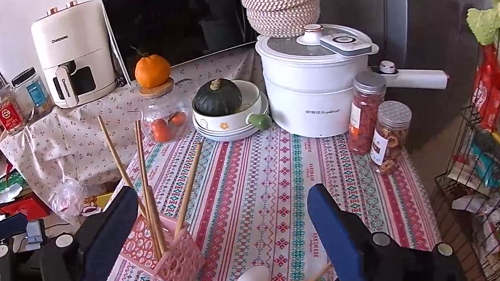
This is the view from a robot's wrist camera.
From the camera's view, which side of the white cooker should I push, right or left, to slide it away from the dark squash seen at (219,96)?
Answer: left
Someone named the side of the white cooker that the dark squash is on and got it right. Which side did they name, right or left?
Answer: left
